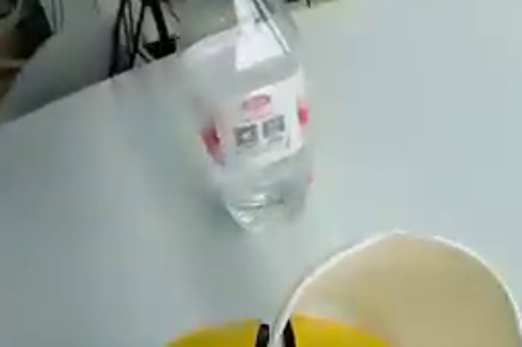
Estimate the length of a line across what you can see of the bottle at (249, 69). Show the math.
True size ≈ 5.2 cm
Opposite edges: (183, 80), (298, 61)
Size in the image = √((298 − 183)² + (80 − 61)²) = 117 px
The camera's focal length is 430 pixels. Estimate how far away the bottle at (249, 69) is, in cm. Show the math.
Distance from the camera = focal length × true size ÷ size in the image = 430 × 5.2 ÷ 117 = 19.1 cm
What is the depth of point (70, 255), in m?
0.26
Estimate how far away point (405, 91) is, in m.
0.34
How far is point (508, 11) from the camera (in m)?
0.42
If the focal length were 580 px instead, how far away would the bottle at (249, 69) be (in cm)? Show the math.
Distance from the camera = focal length × true size ÷ size in the image = 580 × 5.2 ÷ 117 = 25.8 cm
